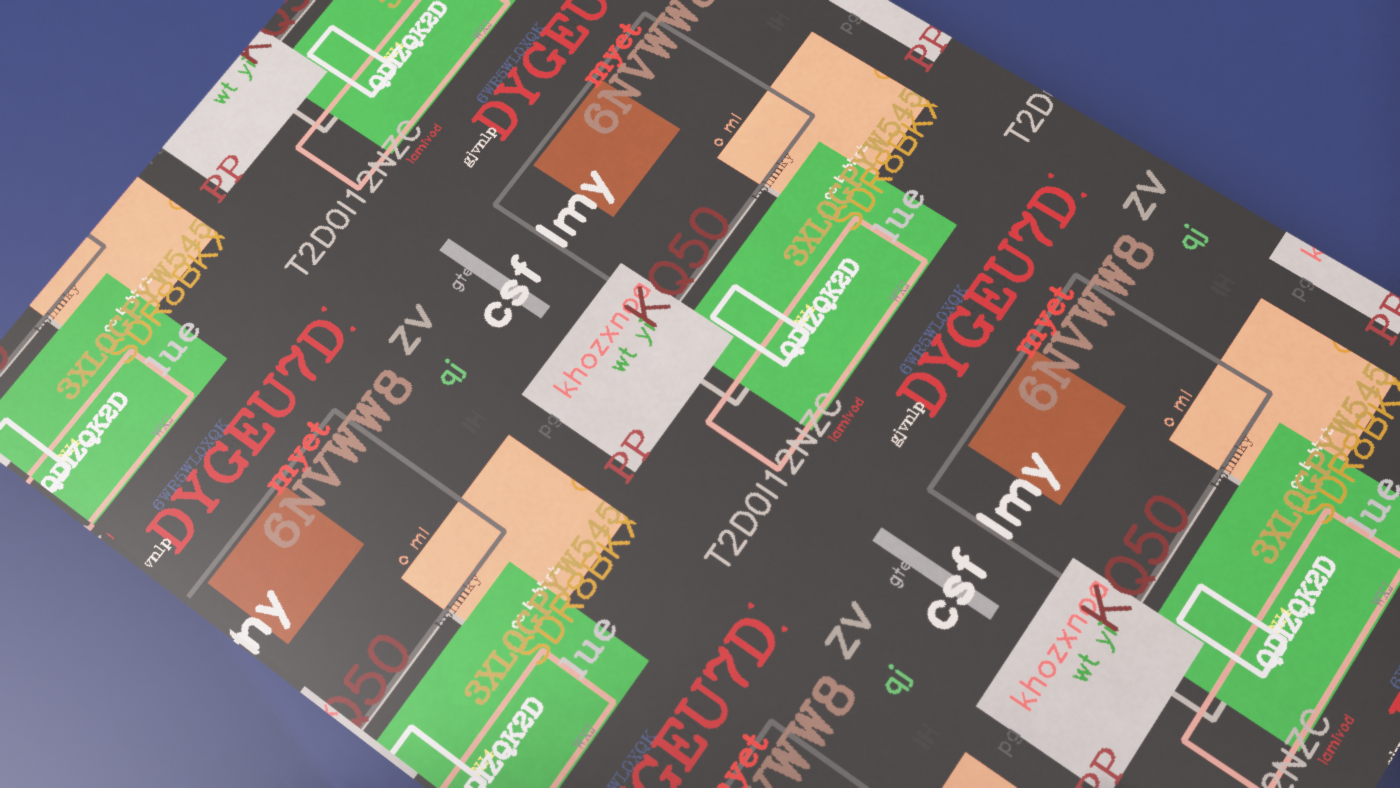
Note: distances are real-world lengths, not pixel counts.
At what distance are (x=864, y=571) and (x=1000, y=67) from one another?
0.241 ft

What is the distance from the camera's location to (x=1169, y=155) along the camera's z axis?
22.6 cm

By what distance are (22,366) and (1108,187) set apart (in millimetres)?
151

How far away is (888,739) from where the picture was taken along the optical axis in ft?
0.63

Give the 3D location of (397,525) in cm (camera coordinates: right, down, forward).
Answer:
(-4.0, 1.7, 20.4)

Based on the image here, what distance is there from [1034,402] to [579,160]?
0.07m

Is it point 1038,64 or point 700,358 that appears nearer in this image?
point 700,358

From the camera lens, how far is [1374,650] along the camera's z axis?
192mm

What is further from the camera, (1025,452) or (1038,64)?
(1038,64)

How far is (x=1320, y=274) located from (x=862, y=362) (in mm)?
62

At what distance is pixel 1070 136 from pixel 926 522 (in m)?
0.06

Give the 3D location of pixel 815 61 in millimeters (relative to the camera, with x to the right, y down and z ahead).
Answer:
(16, -47, 219)

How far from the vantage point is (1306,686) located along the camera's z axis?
0.19 meters

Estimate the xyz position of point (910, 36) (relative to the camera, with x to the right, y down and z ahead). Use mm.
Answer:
(30, -50, 219)

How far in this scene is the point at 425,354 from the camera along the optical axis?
211 mm

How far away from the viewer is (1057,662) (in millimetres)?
194

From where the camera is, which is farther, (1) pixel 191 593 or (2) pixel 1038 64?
(2) pixel 1038 64

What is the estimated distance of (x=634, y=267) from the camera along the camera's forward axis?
0.697ft

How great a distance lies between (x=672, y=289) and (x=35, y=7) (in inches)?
4.60

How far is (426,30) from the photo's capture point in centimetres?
22.5

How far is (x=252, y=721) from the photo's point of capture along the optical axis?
21.2 centimetres
